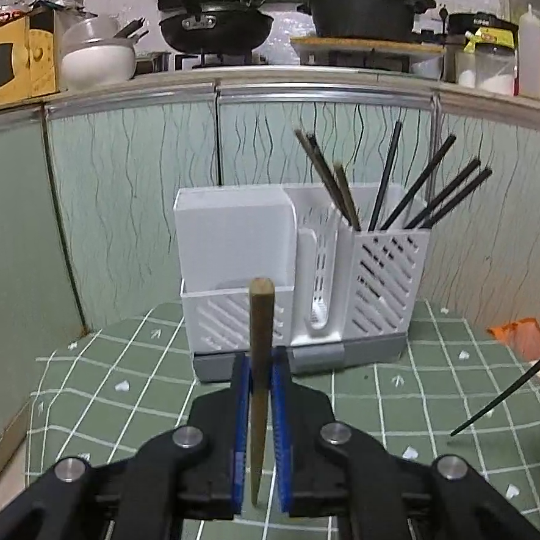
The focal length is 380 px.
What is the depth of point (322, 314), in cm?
36.8
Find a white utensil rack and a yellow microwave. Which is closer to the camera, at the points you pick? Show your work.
White utensil rack: pixel (345, 284), depth ≈ 35.2 cm
Yellow microwave: pixel (13, 56), depth ≈ 83.7 cm
Compare the depths: 35.2 < 83.7
Closer: white utensil rack
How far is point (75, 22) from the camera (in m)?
0.920
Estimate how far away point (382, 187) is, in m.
0.385
